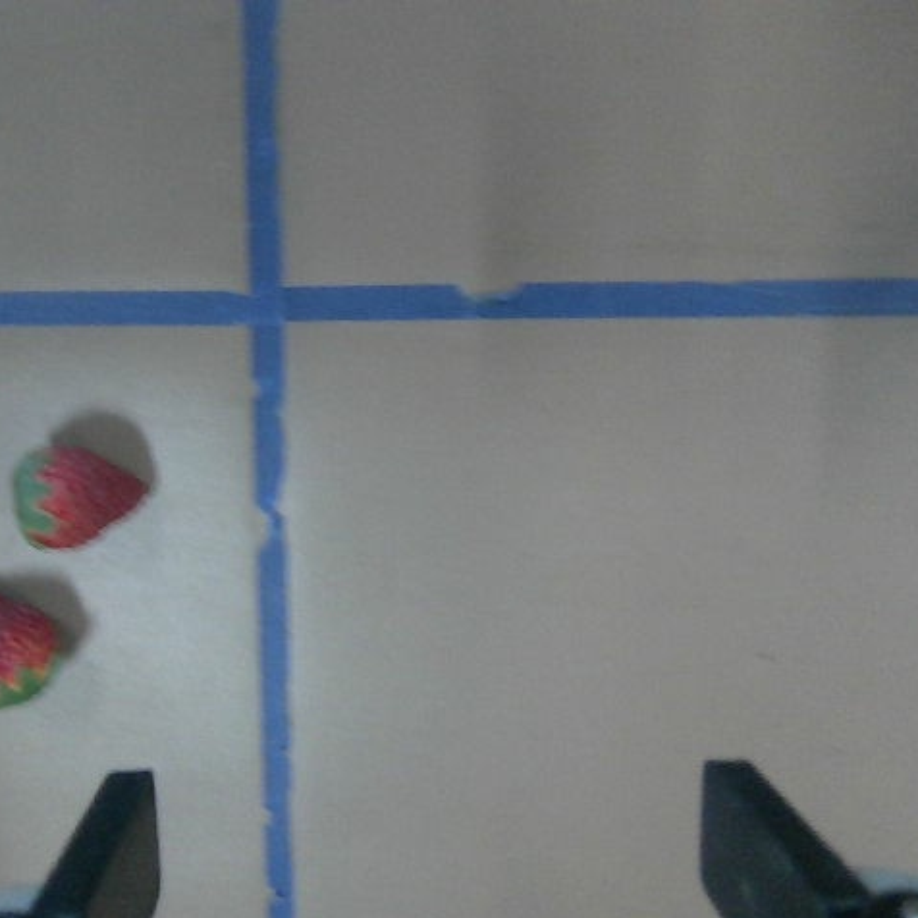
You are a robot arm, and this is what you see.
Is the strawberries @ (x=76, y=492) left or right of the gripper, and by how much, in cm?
left: 9.1
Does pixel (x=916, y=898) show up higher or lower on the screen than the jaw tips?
lower
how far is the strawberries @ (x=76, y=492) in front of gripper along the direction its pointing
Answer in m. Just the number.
0.092
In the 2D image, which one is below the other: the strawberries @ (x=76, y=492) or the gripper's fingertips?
the gripper's fingertips
